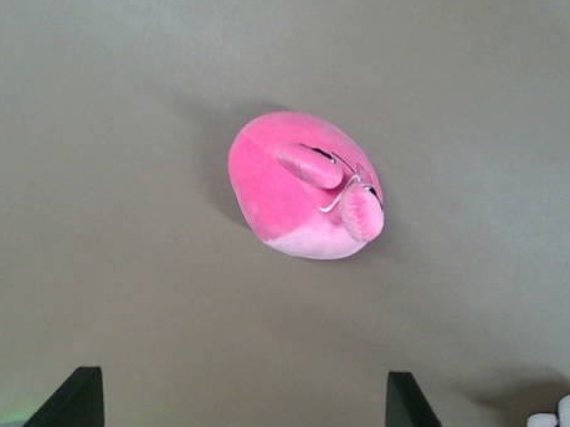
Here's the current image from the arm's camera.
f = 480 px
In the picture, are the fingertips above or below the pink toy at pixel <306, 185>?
below
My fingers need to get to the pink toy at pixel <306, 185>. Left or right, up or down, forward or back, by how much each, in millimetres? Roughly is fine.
right by 38 millimeters; up by 68 millimeters; forward by 284 millimeters
